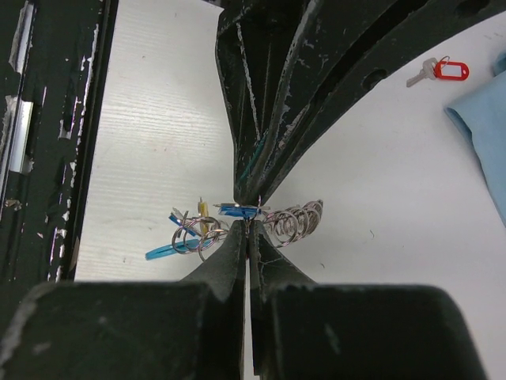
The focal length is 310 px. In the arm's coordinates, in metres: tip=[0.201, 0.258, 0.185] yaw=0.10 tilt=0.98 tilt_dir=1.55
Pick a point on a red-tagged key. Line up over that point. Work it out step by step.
Red-tagged key: pixel (447, 70)
Where the gripper would land: (220, 220)
Error right in the picture ≈ 0.272 m
Error up in the picture ≈ 0.180 m
Picture right, in the arm's axes = (cos(yaw), sin(yaw)) = (cos(0.10), sin(0.10)) = (0.995, 0.100)
Picture up, in the arm's axes = (-sin(yaw), cos(yaw)) = (-0.100, 0.995)
Move = error right · picture right + error up · picture up = 0.272 · (0.995, 0.100) + 0.180 · (-0.100, 0.995) = (0.253, 0.206) m
Target = tip + move = (0.201, 0.258) + (0.253, 0.206) = (0.454, 0.464) m
Distance to move = √(0.253² + 0.206²) = 0.326 m
Already lined up (within 0.02 m)? 0.326 ≥ 0.02, so no
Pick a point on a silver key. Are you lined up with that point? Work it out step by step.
Silver key: pixel (428, 71)
Where the gripper would land: (220, 220)
Error right in the picture ≈ 0.248 m
Error up in the picture ≈ 0.177 m
Picture right, in the arm's axes = (cos(yaw), sin(yaw)) = (cos(0.10), sin(0.10)) = (0.995, 0.100)
Picture up, in the arm's axes = (-sin(yaw), cos(yaw)) = (-0.100, 0.995)
Move = error right · picture right + error up · picture up = 0.248 · (0.995, 0.100) + 0.177 · (-0.100, 0.995) = (0.229, 0.201) m
Target = tip + move = (0.201, 0.258) + (0.229, 0.201) = (0.430, 0.459) m
Distance to move = √(0.229² + 0.201²) = 0.305 m
Lined up (within 0.02 m)? 0.305 ≥ 0.02, so no
